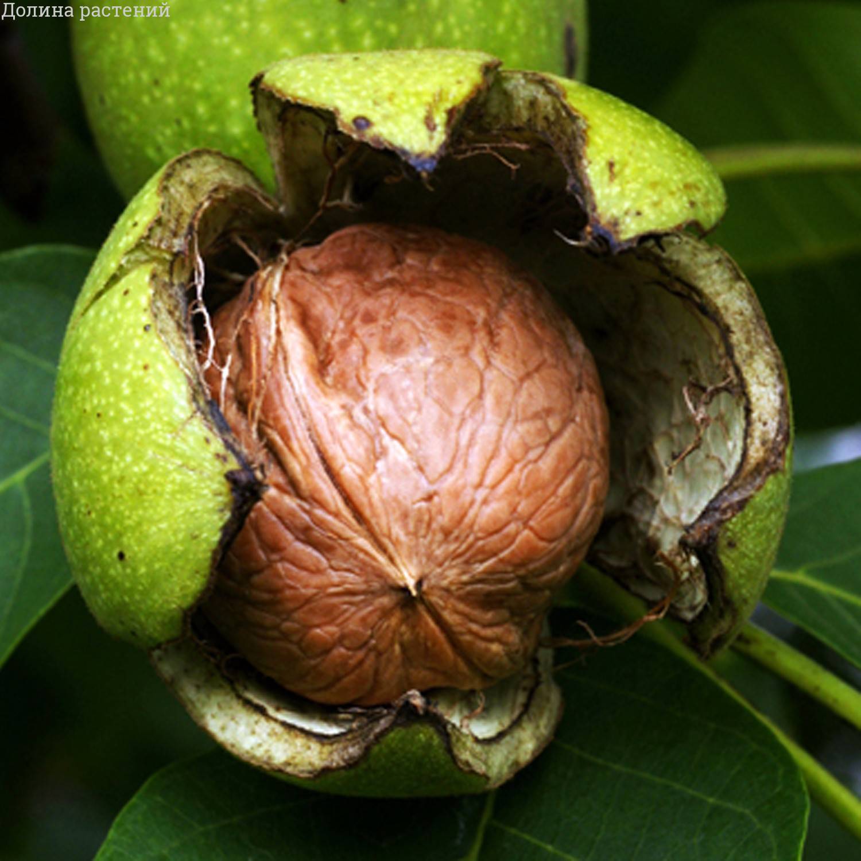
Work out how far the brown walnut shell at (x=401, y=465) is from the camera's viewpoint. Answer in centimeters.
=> Approximately 13.4 centimeters.
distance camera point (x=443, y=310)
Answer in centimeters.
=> I'd say 13.9 centimeters.
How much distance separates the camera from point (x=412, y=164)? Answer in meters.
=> I'd estimate 0.129 meters.
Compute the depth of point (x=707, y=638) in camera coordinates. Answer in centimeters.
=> 13.9 centimeters.
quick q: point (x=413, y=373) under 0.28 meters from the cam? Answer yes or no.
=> yes
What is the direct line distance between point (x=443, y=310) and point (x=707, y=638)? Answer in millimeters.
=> 32 millimeters or so.
